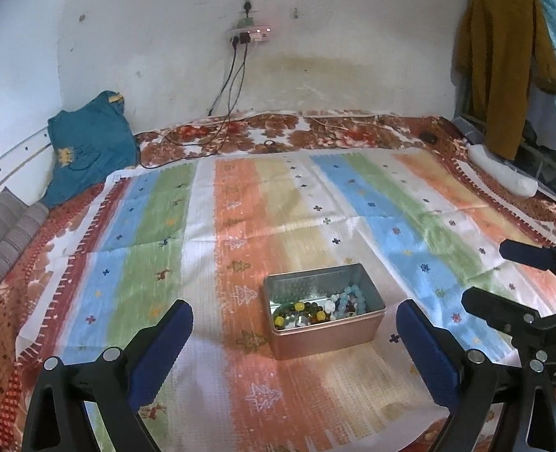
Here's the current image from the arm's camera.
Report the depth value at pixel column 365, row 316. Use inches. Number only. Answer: 10.6
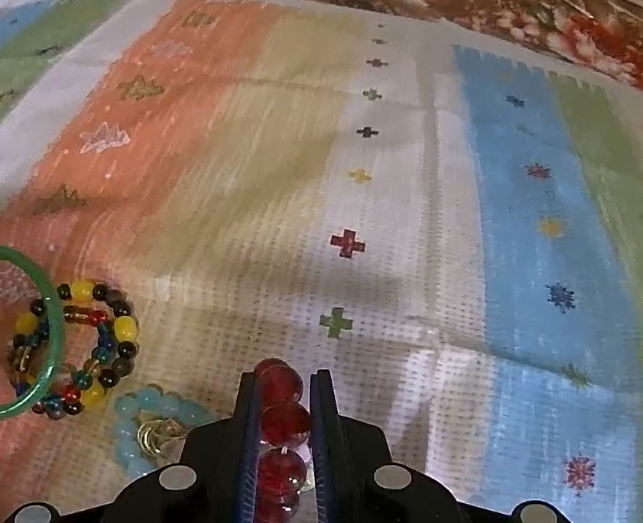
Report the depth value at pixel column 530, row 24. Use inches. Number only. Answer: 21.5
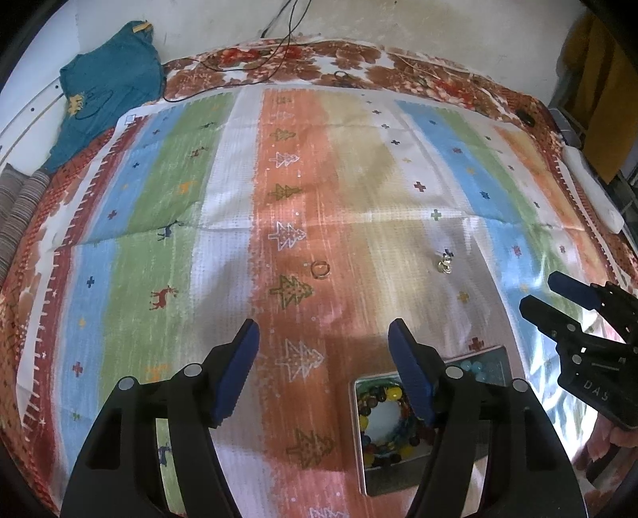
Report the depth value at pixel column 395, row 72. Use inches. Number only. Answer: 22.0
